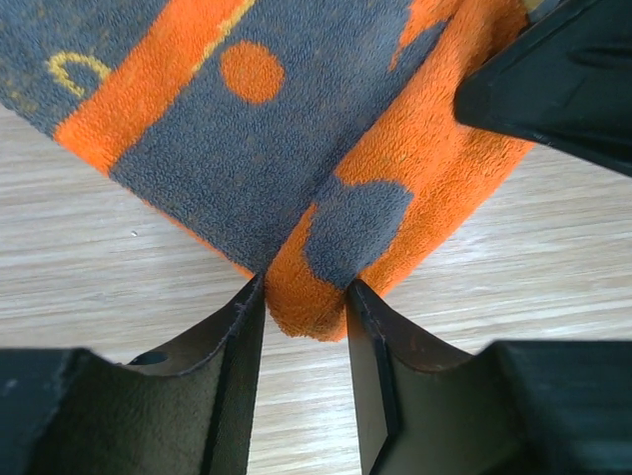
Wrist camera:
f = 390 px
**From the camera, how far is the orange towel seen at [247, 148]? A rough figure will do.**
Roughly 5 inches.

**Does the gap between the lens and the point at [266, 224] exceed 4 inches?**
yes

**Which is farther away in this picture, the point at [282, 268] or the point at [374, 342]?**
I think the point at [282, 268].

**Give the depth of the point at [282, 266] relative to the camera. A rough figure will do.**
That's 5 inches.

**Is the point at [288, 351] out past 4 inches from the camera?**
yes

